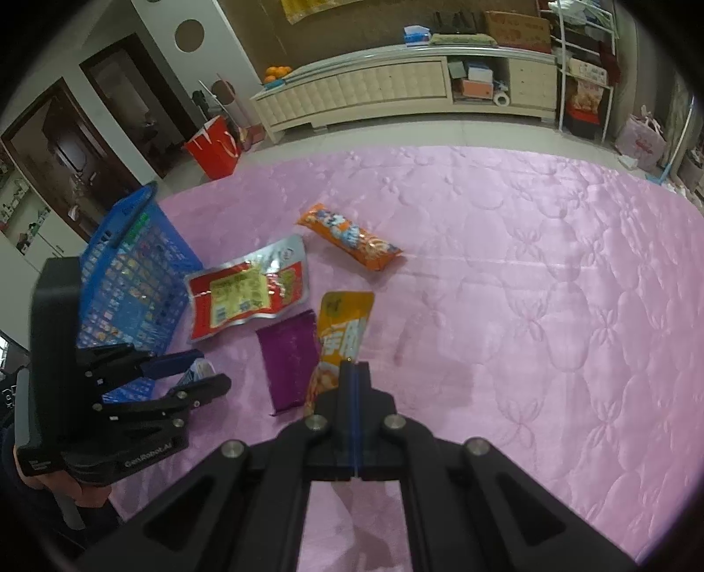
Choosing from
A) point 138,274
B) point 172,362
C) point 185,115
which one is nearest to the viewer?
point 172,362

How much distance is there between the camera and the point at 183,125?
244.9 cm

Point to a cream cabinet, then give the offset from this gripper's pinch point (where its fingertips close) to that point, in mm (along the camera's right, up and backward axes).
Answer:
(374,88), offset (113, 1121, -944)

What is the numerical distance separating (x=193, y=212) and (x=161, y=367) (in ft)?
1.13

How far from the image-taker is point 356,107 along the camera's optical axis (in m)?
1.19

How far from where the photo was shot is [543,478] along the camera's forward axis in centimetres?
10.9

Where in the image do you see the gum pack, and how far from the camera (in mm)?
(198,370), 175 mm

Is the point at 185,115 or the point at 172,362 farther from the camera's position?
the point at 185,115

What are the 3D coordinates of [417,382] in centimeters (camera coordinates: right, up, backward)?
(4.4, -5.6, -17.1)

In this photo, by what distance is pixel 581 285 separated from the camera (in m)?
0.16

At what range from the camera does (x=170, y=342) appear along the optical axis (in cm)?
25.7

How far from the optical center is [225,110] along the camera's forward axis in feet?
4.84

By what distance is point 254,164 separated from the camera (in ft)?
4.65

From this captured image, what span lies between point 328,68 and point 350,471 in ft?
5.08

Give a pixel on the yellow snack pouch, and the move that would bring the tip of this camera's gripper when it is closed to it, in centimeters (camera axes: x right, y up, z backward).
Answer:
(343,335), offset (-0.6, 1.8, -0.7)

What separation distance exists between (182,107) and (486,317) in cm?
387.9

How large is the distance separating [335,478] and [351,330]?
0.250 ft

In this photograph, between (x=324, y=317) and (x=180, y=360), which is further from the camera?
(x=180, y=360)

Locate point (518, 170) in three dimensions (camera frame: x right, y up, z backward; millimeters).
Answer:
(189, 147, -239)

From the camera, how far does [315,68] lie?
3.335 ft
